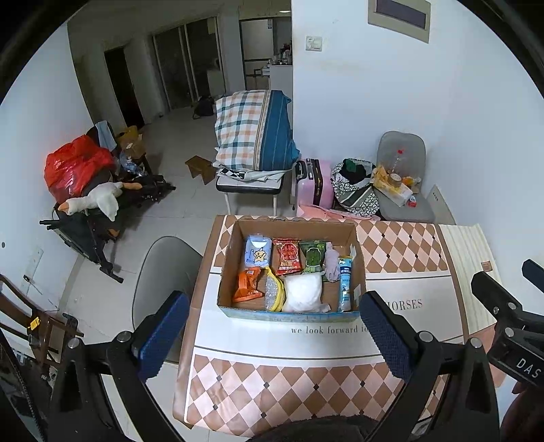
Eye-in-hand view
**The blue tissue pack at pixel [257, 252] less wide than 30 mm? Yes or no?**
no

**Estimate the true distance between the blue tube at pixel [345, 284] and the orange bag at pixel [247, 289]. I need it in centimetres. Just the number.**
25.0

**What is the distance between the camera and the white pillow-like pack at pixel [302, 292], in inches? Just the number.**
19.0

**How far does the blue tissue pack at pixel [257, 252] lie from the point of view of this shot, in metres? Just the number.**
0.591

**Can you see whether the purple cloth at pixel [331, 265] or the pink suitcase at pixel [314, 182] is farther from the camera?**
pink suitcase

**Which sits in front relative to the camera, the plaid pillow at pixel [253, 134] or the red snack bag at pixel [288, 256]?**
red snack bag

